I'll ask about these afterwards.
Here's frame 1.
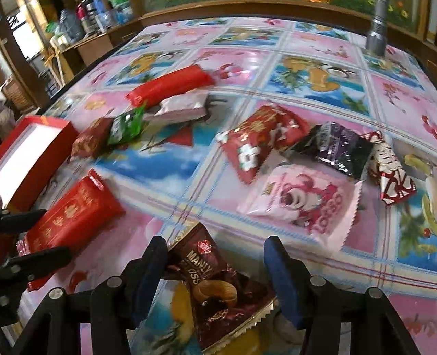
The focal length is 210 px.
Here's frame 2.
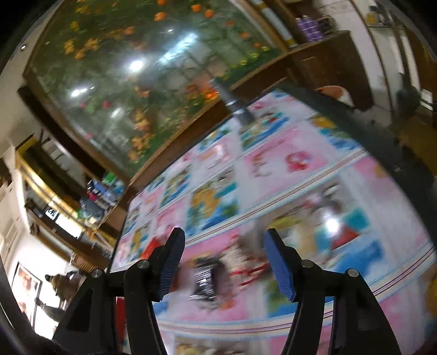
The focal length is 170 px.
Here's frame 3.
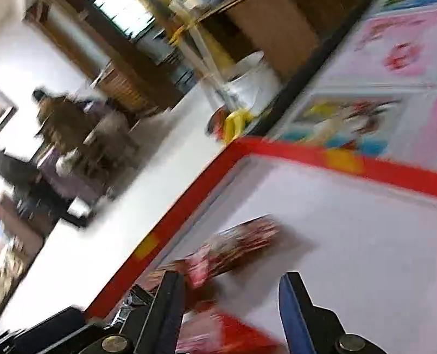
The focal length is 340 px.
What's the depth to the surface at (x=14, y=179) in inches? Somewhere near 101.1 inches.
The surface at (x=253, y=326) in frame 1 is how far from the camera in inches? The surface at (x=253, y=326) in frame 1 sits about 3.7 inches away.
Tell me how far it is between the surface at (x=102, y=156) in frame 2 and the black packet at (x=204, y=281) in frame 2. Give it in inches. Estimated: 64.9 inches.
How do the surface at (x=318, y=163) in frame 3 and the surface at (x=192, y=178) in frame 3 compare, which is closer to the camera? The surface at (x=318, y=163) in frame 3 is closer to the camera.
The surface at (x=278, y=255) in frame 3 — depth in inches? About 8.3 inches.
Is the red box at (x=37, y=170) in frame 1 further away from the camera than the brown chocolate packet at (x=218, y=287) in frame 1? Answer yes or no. yes
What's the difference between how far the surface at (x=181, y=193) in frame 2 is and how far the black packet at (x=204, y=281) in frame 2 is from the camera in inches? The surface at (x=181, y=193) in frame 2 sits 9.1 inches further back.
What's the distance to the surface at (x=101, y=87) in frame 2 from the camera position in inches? Estimated at 36.5 inches.
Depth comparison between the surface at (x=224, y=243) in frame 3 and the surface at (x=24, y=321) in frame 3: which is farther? The farther one is the surface at (x=24, y=321) in frame 3.
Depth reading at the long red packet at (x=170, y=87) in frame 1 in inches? Maybe 8.8 inches.
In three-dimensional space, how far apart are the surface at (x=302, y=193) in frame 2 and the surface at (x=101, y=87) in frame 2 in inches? It comes to 61.8 inches.
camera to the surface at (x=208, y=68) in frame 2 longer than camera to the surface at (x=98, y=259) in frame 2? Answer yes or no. no
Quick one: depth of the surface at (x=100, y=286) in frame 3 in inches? It's 82.7 inches away.
